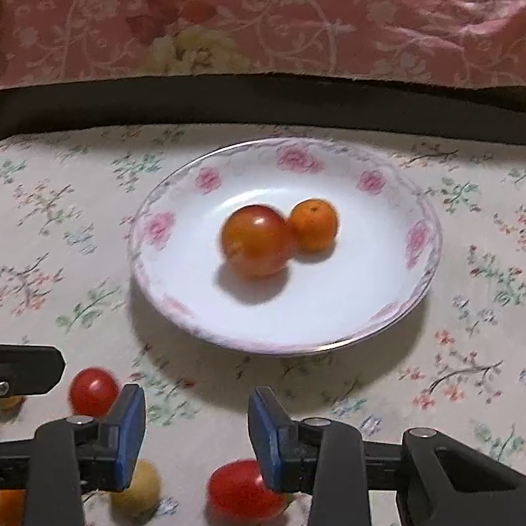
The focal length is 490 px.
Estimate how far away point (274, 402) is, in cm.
12.0
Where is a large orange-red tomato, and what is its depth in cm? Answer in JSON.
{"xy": [256, 242], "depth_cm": 25.7}
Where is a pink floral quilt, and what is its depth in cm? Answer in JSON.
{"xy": [289, 7], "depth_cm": 32.6}
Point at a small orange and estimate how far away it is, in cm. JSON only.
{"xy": [313, 223], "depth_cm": 27.3}
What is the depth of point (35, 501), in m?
0.064
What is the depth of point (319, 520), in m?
0.060
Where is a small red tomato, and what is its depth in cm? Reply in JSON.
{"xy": [93, 390], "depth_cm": 22.3}
